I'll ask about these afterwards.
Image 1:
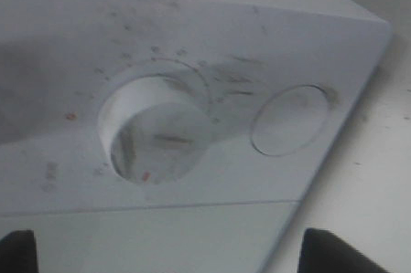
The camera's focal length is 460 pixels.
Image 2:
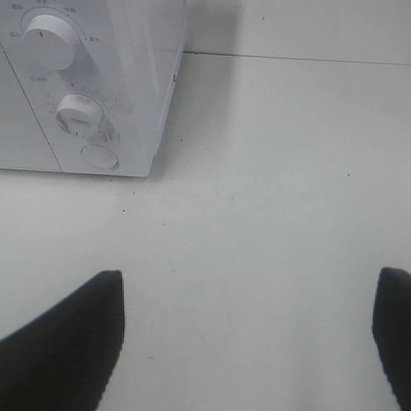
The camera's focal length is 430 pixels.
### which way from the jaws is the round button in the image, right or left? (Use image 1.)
right

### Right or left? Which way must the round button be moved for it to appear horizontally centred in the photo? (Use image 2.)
right

